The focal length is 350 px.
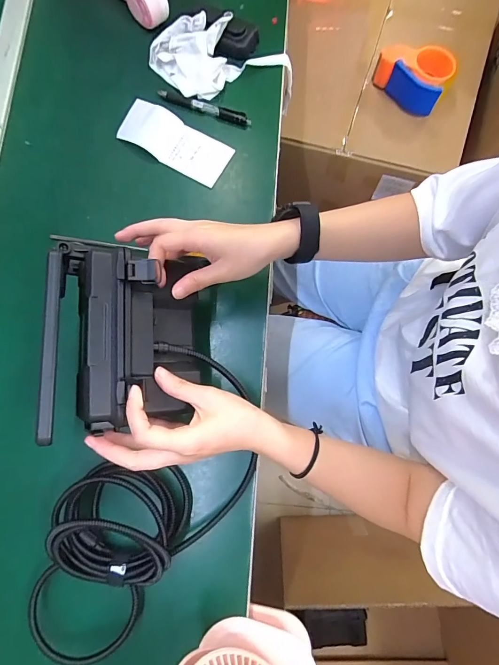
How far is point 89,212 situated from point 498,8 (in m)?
0.989

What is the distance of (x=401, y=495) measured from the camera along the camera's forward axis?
382 millimetres

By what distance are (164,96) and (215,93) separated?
7.3 cm

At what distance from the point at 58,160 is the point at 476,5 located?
3.051 feet

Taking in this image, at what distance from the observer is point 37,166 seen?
0.512 m

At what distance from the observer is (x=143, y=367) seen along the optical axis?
342mm

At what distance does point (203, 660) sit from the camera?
1.065 feet

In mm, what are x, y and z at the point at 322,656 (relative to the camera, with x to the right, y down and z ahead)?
(201, 899, 980)

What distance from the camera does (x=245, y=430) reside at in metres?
0.328

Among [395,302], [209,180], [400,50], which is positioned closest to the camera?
[209,180]

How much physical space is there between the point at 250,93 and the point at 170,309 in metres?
0.349

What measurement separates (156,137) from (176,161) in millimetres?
42

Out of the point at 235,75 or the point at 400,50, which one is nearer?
the point at 235,75

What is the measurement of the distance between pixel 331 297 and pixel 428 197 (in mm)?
260

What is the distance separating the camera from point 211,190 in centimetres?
48.7

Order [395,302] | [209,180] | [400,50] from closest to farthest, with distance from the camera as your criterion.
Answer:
[209,180] → [395,302] → [400,50]

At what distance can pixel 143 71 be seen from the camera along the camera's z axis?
0.519m

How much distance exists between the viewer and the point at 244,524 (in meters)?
0.411

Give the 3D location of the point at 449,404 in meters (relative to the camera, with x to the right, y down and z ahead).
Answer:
(0.180, 0.064, 0.317)

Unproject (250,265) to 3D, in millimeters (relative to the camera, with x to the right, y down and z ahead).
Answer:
(1, -67, 356)

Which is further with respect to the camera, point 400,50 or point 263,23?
point 400,50

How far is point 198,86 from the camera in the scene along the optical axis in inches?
19.54

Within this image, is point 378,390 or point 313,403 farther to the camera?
point 313,403
